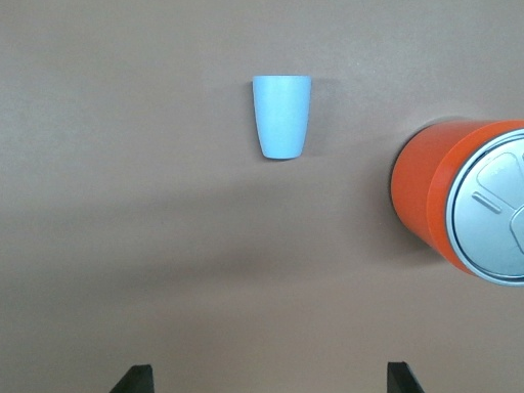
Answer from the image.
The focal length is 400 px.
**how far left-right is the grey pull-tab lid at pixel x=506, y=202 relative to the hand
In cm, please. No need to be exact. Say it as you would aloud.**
twenty-two centimetres right

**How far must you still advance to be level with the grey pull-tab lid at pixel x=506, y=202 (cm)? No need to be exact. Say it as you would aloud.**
twenty-four centimetres

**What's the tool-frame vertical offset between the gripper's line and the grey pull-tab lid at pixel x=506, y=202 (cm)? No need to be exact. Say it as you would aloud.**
six centimetres up

